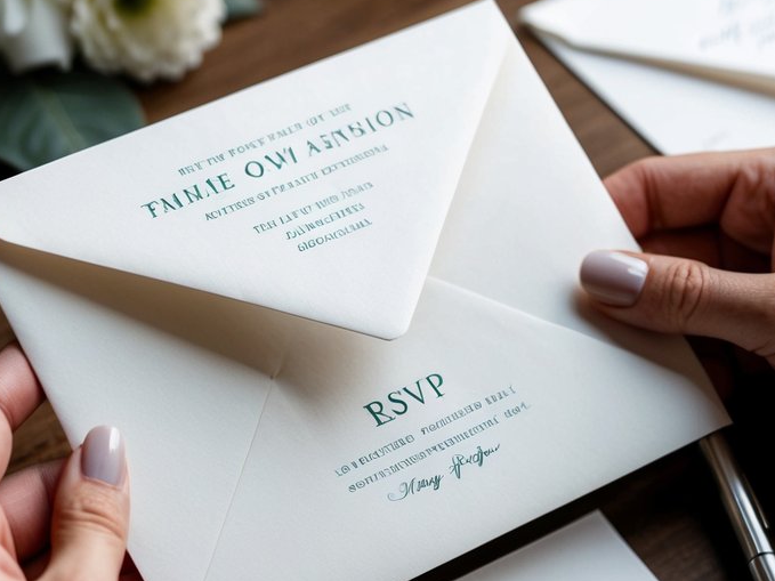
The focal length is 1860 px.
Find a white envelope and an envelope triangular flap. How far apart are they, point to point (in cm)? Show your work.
White envelope: pixel (333, 329), depth ~ 48.5 cm
Envelope triangular flap: pixel (281, 183), depth ~ 49.2 cm
Difference across the image ~ 4.1 cm
Depth difference = 49.2 - 48.5 = 0.7 cm
Straight-line distance = sqrt(difference across the image**2 + depth difference**2) = sqrt(4.1**2 + 0.7**2) = 4.2 cm
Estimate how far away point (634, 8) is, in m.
0.602
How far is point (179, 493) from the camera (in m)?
0.463
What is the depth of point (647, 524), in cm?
49.4
